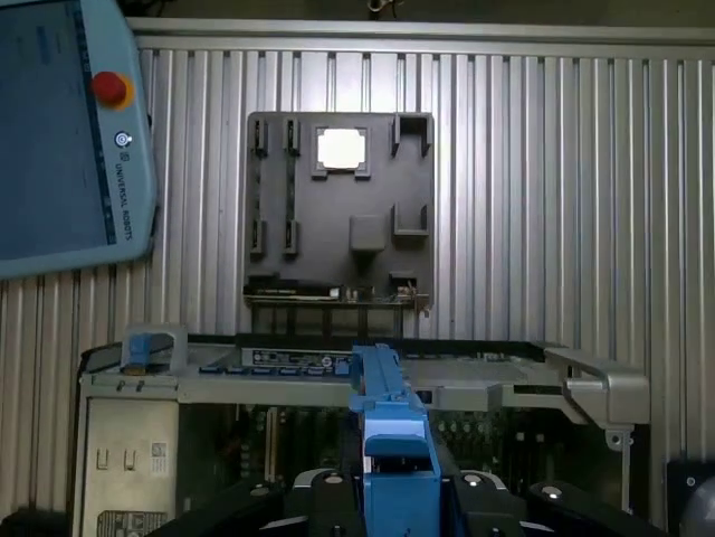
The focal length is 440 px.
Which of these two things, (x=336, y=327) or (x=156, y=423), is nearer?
(x=156, y=423)

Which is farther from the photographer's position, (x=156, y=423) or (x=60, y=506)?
(x=60, y=506)

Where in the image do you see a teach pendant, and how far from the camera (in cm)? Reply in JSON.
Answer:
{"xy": [62, 134], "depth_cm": 45.5}

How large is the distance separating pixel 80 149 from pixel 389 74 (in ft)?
1.118

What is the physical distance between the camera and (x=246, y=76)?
49.2cm

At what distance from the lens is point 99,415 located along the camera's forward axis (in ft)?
1.034

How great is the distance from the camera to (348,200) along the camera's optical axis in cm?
47.9

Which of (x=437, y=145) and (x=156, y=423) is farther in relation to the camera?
(x=437, y=145)

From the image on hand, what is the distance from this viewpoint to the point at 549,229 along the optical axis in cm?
48.7

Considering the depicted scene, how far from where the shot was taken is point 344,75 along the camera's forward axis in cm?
49.3

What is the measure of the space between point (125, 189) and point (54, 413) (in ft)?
0.858

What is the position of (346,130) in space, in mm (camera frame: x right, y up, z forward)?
(-10, 153, 469)

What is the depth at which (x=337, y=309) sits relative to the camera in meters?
0.482

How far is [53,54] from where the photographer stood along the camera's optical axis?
0.454 m

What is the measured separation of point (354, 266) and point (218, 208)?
0.164 meters

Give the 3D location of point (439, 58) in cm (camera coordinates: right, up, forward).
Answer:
(9.4, 24.4, 49.7)

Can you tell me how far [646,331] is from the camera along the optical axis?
0.484 m

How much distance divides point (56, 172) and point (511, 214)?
0.489 meters
